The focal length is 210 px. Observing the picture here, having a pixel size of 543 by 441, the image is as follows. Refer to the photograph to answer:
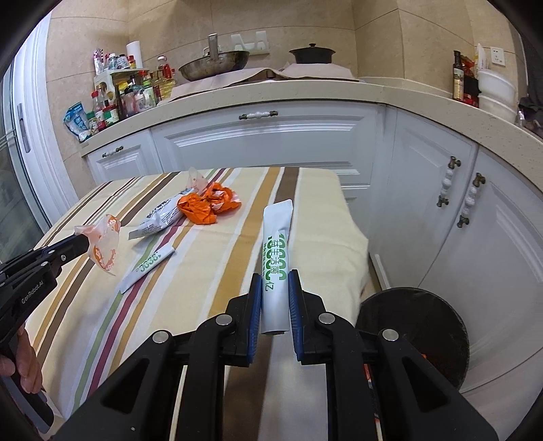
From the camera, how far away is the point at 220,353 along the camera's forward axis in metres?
0.062

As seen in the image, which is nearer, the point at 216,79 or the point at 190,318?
the point at 190,318

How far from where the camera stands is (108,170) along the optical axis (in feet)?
2.124

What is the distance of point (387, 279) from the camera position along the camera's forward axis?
687 millimetres

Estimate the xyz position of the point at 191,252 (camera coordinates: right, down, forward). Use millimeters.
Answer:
(-100, 29, 236)

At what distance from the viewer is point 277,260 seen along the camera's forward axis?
129 millimetres

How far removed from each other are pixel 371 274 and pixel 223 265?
81.1cm

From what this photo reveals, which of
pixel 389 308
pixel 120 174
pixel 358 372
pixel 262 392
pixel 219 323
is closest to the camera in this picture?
pixel 358 372

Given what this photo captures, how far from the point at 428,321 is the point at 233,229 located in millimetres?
427

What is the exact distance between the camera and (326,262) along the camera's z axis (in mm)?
206

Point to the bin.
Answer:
[412,334]

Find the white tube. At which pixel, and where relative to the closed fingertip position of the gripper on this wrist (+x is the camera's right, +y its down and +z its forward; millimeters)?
(276,250), offset (1, -22, 5)

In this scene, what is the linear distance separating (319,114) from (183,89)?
0.535m

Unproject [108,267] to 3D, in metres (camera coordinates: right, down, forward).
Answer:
(-0.153, 0.036, 0.146)

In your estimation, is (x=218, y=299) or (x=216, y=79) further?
(x=216, y=79)

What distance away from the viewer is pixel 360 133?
59.6cm

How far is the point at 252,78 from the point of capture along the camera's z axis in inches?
21.01

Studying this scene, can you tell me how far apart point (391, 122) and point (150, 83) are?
3.310ft

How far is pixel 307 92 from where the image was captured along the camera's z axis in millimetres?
507
